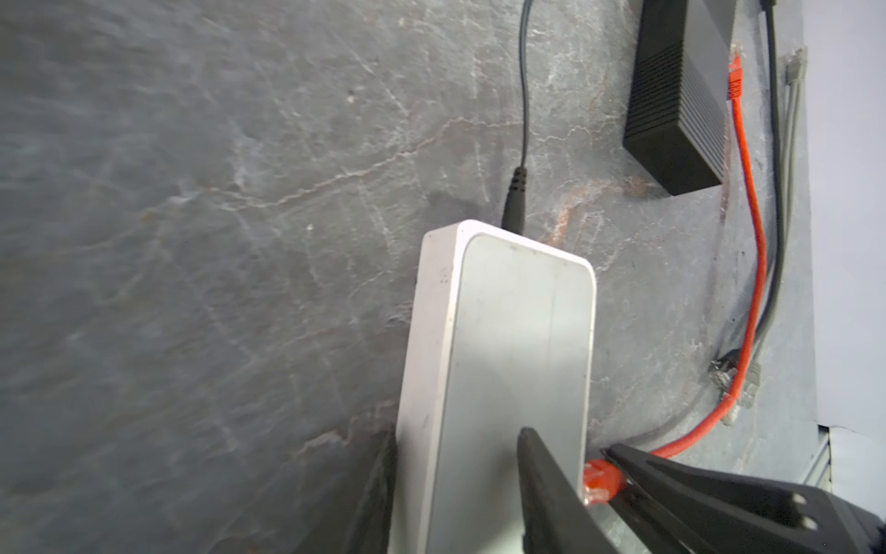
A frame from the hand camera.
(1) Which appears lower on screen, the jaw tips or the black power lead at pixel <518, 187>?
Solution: In the picture, the jaw tips appear lower than the black power lead at pixel <518, 187>.
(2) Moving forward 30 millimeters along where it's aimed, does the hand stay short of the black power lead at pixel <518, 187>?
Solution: yes
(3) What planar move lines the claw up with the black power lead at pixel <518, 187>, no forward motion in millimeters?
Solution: The gripper is lined up with the black power lead at pixel <518, 187> once it moves 28 millimeters right and 62 millimeters up.
